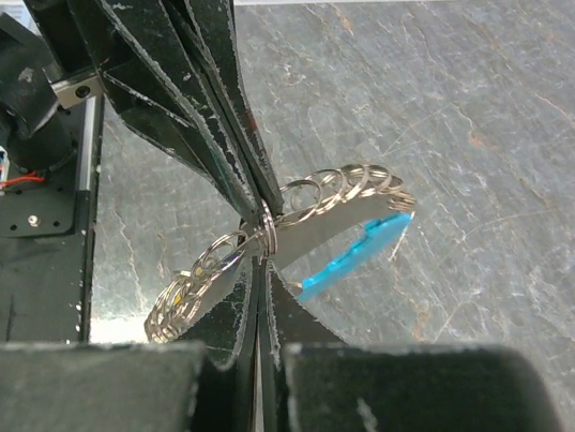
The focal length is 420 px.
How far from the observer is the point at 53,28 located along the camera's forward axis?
14.4 cm

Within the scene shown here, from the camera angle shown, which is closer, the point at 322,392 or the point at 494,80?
the point at 322,392

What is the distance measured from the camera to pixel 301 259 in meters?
0.410

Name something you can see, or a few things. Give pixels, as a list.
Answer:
- keyring (341, 176)

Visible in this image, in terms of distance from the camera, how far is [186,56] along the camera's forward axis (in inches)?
4.87

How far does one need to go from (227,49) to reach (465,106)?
0.481 meters

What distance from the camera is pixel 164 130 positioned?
163mm

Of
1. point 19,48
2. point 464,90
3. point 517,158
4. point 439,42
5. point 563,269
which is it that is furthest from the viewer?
point 439,42

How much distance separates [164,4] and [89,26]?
31mm

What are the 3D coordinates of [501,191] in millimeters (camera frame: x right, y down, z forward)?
(239, -28, 479)

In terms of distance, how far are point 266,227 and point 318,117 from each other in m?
0.377

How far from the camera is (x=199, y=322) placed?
3.61 inches

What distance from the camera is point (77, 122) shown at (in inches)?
17.88

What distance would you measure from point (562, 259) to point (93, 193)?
0.495 m

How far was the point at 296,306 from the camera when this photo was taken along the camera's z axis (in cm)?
10.3

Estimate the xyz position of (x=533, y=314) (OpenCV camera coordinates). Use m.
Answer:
(0.238, 0.095, 0.415)

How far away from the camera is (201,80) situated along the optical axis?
0.416 feet

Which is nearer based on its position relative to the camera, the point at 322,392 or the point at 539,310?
the point at 322,392
